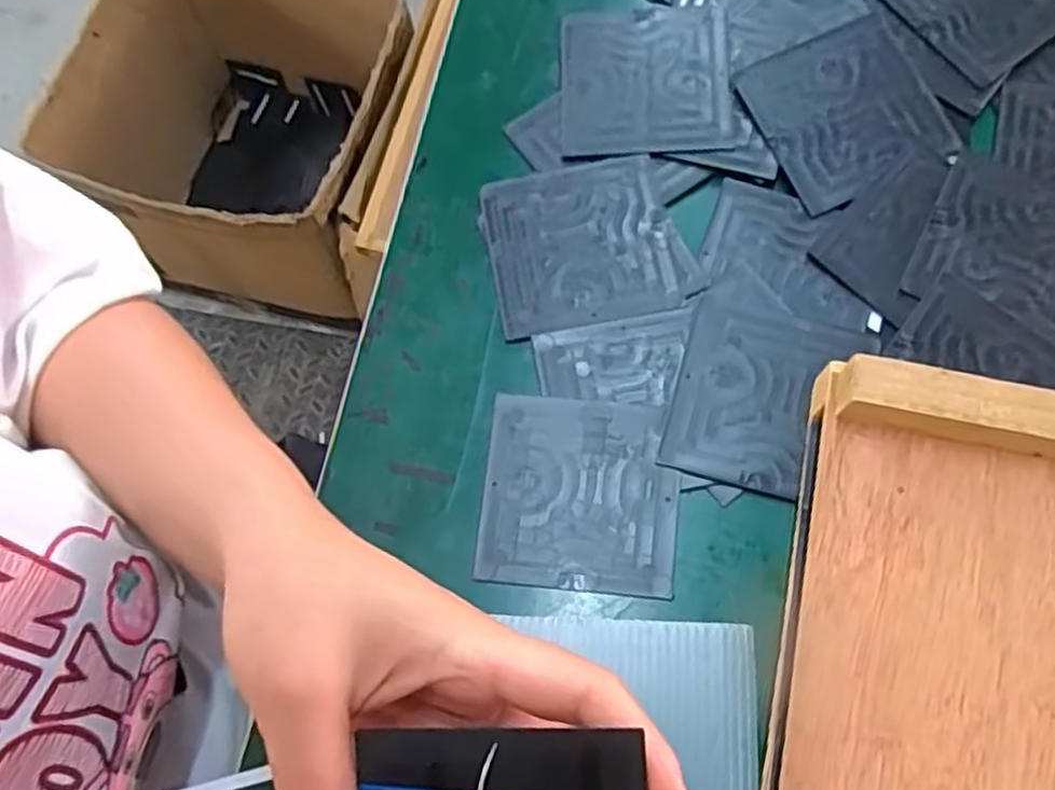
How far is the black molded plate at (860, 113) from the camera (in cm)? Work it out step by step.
Edge pixels: (770, 150), (923, 78)
Real size ≈ 7.8 cm
Size in pixels = √((923 - 770)² + (150 - 78)²) = 169 px
Focal length ≈ 780 px
Depth = focal length × real size / size in pixels = 780 × 7.8 / 169 = 36.0 cm
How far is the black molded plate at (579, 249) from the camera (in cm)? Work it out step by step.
Edge pixels: (497, 306), (699, 266)
Real size ≈ 9.2 cm
Size in pixels = √((699 - 497)² + (306 - 266)²) = 206 px
Depth = focal length × real size / size in pixels = 780 × 9.2 / 206 = 34.8 cm
